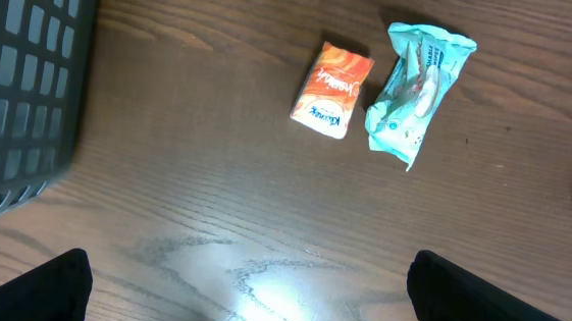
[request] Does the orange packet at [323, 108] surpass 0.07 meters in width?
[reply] No.
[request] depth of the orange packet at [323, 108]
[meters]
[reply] It's 0.286 meters away.
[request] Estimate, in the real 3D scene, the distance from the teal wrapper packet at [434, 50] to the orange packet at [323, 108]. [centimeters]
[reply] Just about 10.1 centimeters.
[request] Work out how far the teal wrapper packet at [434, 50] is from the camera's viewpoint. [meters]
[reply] Roughly 0.271 meters.
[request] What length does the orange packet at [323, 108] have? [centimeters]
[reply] Maybe 7.2 centimeters.
